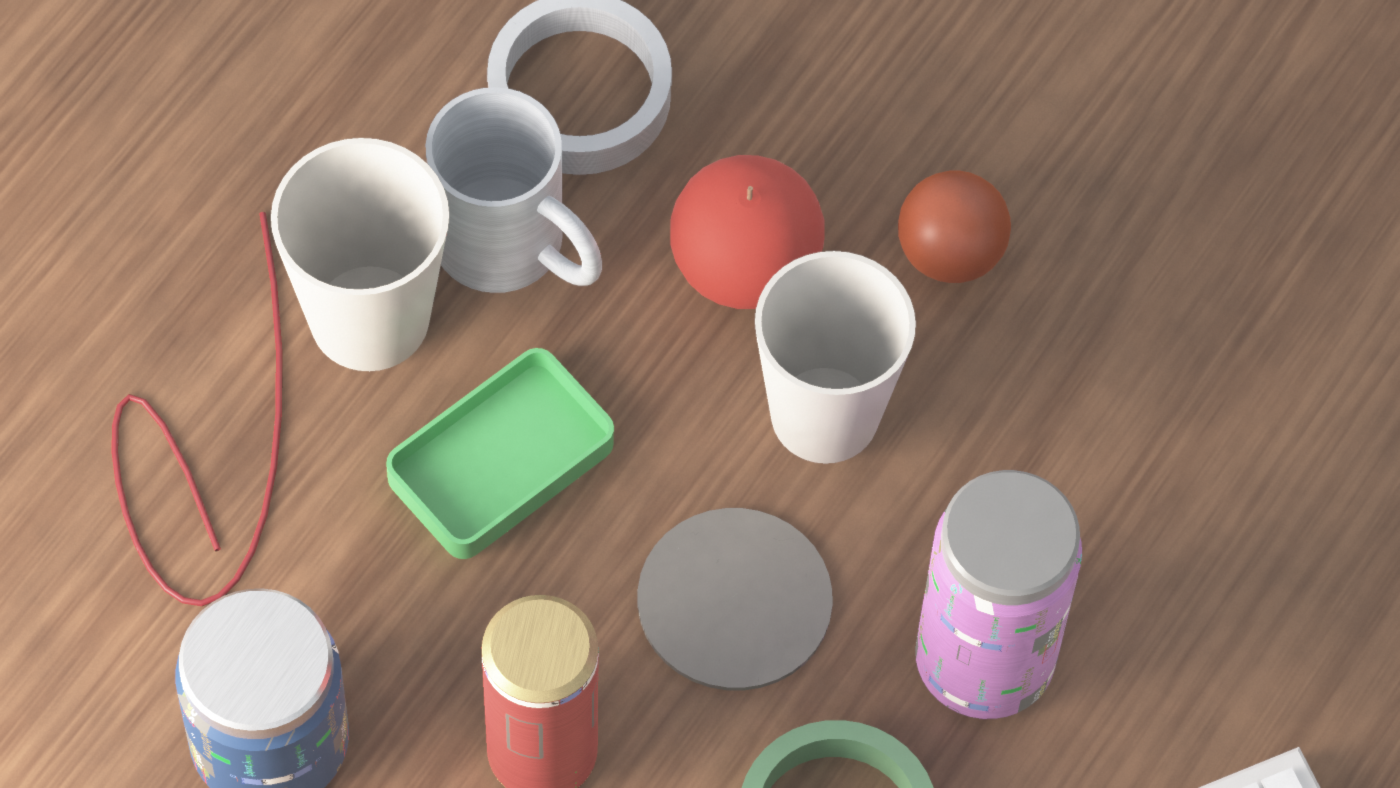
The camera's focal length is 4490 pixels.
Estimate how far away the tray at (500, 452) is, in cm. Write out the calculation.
Real size ≈ 10.9 cm
Endpoints: (416, 516), (584, 390)
Size in pixels = sqrt((584 - 416)^2 + (516 - 390)^2) = 210 px
Distance from the camera = focal length * real size / size in pixels = 4490 * 10.9 / 210 = 233.1 cm
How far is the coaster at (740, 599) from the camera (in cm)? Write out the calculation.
Real size ≈ 9.4 cm
Endpoints: (638, 599), (831, 599)
Size in pixels = 831 - 638 = 193 px
Distance from the camera = focal length * real size / size in pixels = 4490 * 9.4 / 193 = 218.7 cm
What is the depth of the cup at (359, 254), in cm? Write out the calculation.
Real size ≈ 8.3 cm
Endpoints: (292, 282), (448, 219)
Size in pixels = sqrt((448 - 292)^2 + (282 - 219)^2) = 168 px
Distance from the camera = focal length * real size / size in pixels = 4490 * 8.3 / 168 = 221.8 cm
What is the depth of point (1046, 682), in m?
2.163
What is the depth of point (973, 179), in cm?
224.5
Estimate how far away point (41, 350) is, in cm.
224.8
